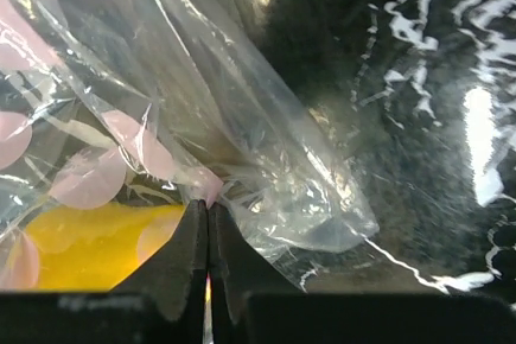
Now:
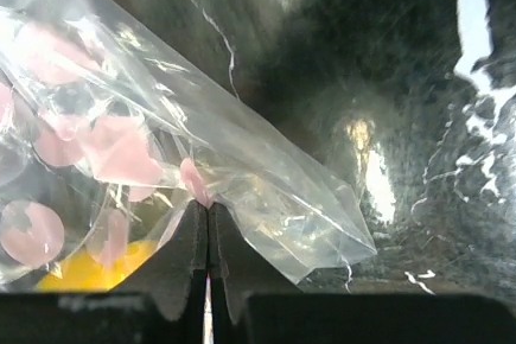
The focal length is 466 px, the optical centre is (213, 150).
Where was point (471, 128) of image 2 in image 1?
[398, 33]
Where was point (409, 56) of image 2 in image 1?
out of view
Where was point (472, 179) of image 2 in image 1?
[405, 100]
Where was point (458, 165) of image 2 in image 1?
[388, 83]
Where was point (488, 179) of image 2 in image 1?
[420, 98]
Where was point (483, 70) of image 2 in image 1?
out of view
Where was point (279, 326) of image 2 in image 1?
on the gripper
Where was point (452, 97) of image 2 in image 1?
out of view
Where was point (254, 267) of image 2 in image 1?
on the gripper
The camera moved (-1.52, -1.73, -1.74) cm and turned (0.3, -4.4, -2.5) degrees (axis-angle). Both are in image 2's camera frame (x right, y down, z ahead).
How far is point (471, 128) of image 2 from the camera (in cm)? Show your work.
Same point in image 1: (398, 33)
Lens distortion: small
With the camera's turn undone = (398, 33) rotated by (-0.3, 4.4, 2.5) degrees = (446, 41)
Disparity in y = 41 - 128 = -87 px
Pixels from centre = 41 - 150 = -109 px
Depth = (focal length × move down - pixels from centre × move ahead) / disparity = (466 × (-1.73) - (-109) × (-1.74)) / (-87) = (-806.18 - 189.66) / (-87) = -995.84 / (-87) = 11.4 cm
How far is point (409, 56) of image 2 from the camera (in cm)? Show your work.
Same point in image 1: out of view, so can't triangulate
Depth ≈ 10.6 cm
